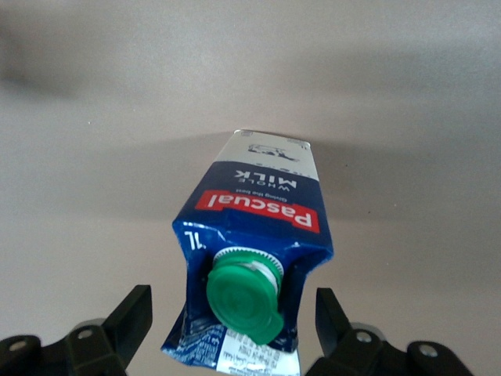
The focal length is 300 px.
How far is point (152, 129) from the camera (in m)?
0.31
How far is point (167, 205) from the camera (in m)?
0.34
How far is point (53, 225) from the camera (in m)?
0.37
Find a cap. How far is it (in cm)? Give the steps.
Position in the image: (246, 276)
Edges: (245, 248), (245, 334)
Span in the image = 334 - 248 = 86 px
Actual span ≈ 3.4 cm
Distance from the camera = focal length × actual span / span in the image = 300 × 3.4 / 86 = 11.9 cm
